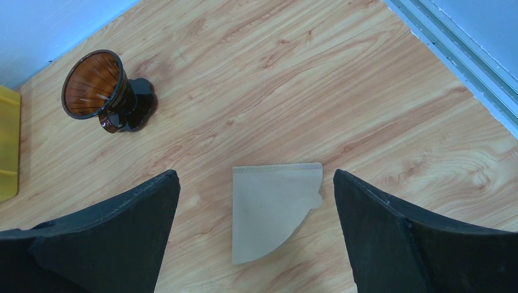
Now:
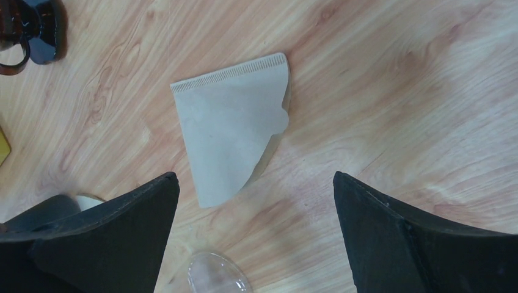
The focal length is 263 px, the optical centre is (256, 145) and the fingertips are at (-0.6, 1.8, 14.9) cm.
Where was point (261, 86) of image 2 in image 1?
[304, 179]
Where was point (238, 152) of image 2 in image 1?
[281, 219]
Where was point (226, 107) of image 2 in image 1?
[276, 188]
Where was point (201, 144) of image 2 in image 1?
[248, 211]
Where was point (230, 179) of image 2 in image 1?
[266, 241]
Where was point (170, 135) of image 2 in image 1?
[218, 202]
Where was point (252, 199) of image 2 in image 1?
[279, 261]
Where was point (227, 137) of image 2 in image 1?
[274, 208]
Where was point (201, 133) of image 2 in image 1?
[251, 203]
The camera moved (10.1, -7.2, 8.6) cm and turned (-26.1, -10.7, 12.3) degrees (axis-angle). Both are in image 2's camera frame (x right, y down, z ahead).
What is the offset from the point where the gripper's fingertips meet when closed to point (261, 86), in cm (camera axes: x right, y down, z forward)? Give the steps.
Match in image 1: (304, 179)
Lens distortion: small
Without the rotation = (304, 179) rotated by (26.1, 10.7, -12.3) degrees = (355, 36)
Disparity in x = 355 − 261 = 94 px
Pixels from centre = 355 − 256 = 99 px
Depth = (focal length × move right − pixels from centre × move ahead) ÷ disparity = (263 × 10.1 − 99 × 8.6) ÷ 94 = (2656.3 − 851.4) ÷ 94 = 1804.9 ÷ 94 = 19.2 cm
Right of the camera = (x − centre x) × depth ÷ focal length = (261 − 256) × 19.2 ÷ 263 = 0.4 cm
Down from the camera = (y − centre y) × depth ÷ focal length = (86 − 145) × 19.2 ÷ 263 = -4.3 cm
From the fingertips = (right, down, depth) − fingertips = (0.4, -4.3, 19.2) − (-0.6, 1.8, 14.9) = (1.0, -6.1, 4.3) cm
Between the fingers? no
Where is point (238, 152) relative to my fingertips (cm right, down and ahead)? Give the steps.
Match in image 1: (281, 219)
Lens distortion: small
Without the rotation = (281, 219) rotated by (26.1, 10.7, -12.3) degrees = (334, 85)
Disparity in x = 334 − 238 = 96 px
Pixels from centre = 334 − 256 = 78 px
Depth = (focal length × move right − pixels from centre × move ahead) ÷ disparity = (263 × 10.1 − 78 × 8.6) ÷ 96 = (2656.3 − 670.8) ÷ 96 = 1985.5 ÷ 96 = 20.7 cm
Right of the camera = (x − centre x) × depth ÷ focal length = (238 − 256) × 20.7 ÷ 263 = -1.4 cm
Down from the camera = (y − centre y) × depth ÷ focal length = (152 − 145) × 20.7 ÷ 263 = 0.6 cm
From the fingertips = (right, down, depth) − fingertips = (-1.4, 0.6, 20.7) − (-0.6, 1.8, 14.9) = (-0.8, -1.2, 5.8) cm
Between the fingers? no
